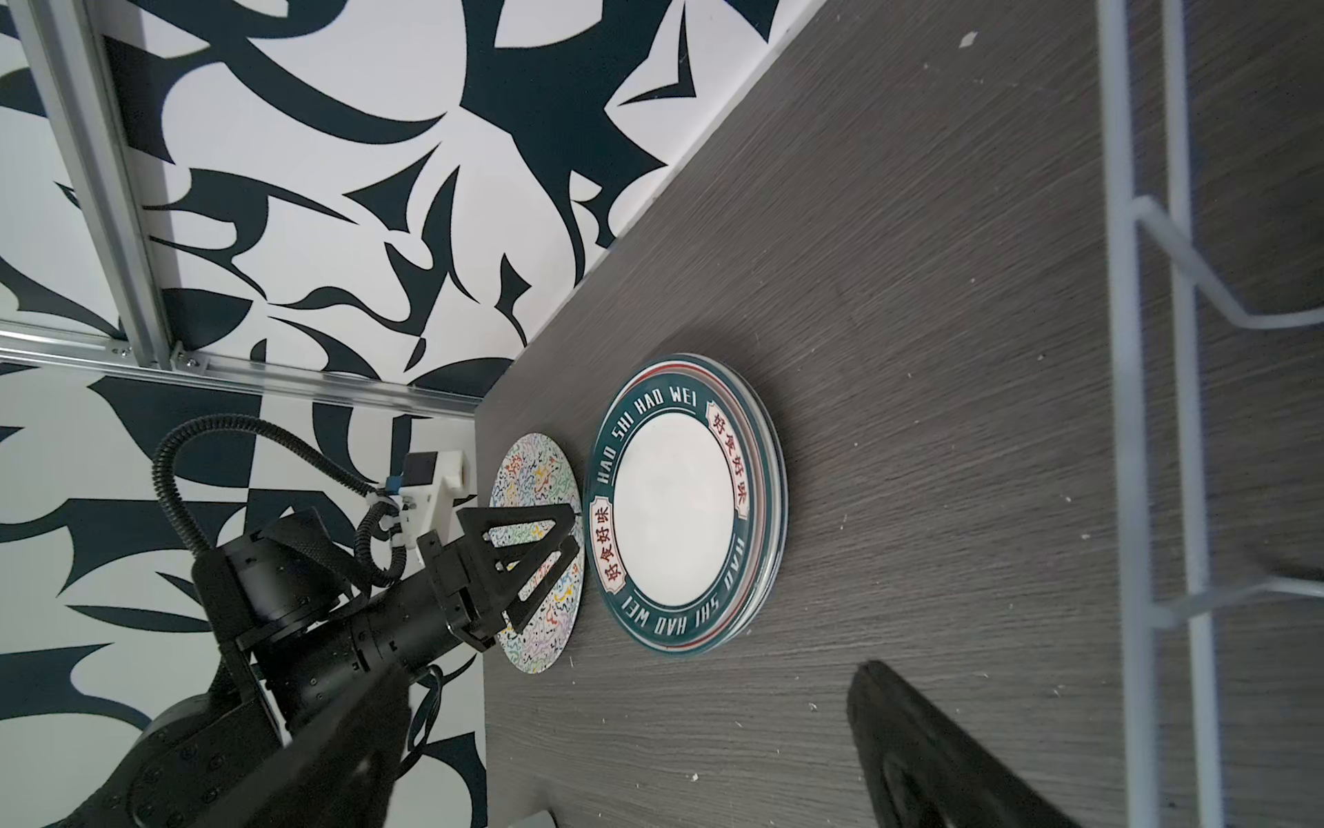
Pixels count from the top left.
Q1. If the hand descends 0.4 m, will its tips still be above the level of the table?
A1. nope

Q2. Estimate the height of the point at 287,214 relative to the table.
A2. 0.279 m

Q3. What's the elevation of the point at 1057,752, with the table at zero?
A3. 0.000 m

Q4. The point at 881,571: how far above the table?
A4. 0.000 m

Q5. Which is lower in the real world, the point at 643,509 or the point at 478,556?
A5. the point at 643,509

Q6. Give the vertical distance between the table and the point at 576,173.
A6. 0.058 m

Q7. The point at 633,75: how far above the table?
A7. 0.063 m

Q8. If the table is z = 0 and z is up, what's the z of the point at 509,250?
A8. 0.075 m

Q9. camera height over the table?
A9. 0.262 m

